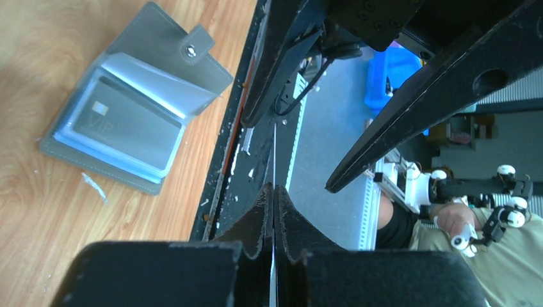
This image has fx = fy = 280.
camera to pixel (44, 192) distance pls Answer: Pixel (44, 192) sits about 211 mm away.
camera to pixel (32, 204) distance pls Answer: Pixel (32, 204) sits about 206 mm away.
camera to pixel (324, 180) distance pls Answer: Pixel (324, 180) sits about 555 mm away.
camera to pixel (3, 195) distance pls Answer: Pixel (3, 195) sits about 194 mm away.
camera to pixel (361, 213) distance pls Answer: Pixel (361, 213) sits about 704 mm away.
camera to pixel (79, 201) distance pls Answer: Pixel (79, 201) sits about 229 mm away.
